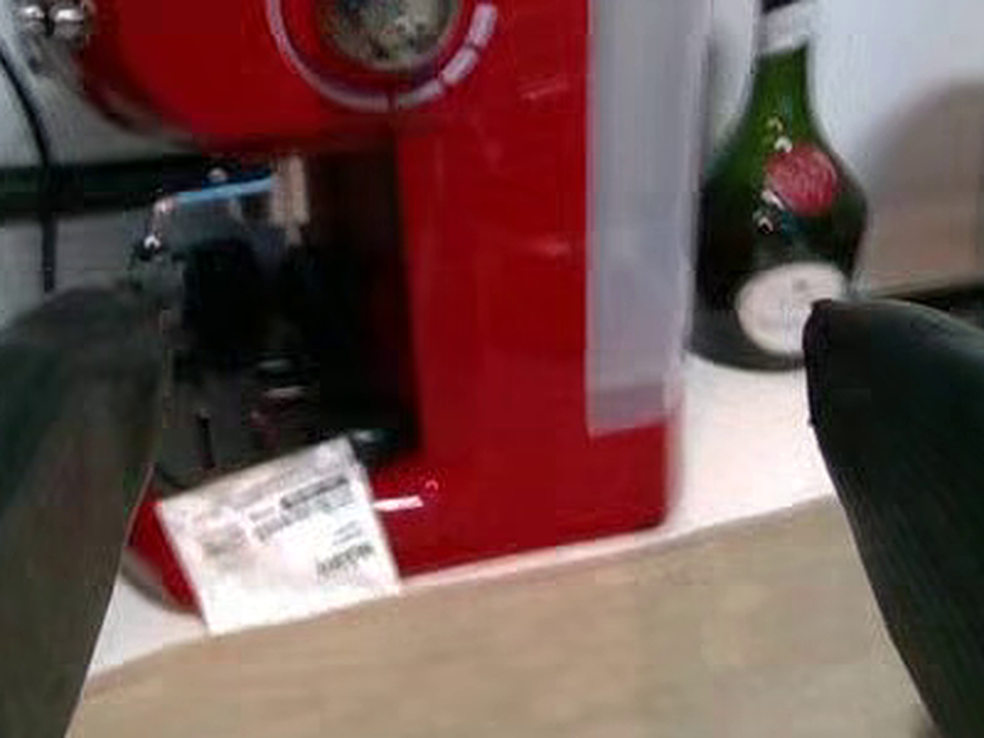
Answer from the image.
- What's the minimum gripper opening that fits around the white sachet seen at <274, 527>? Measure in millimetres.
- About 76 mm.
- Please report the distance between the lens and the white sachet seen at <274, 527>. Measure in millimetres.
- I'd say 377 mm.
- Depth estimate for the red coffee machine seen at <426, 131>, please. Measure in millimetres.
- About 353 mm from the camera.
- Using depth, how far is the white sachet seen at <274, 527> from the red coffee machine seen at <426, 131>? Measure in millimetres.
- Around 158 mm, point to point.
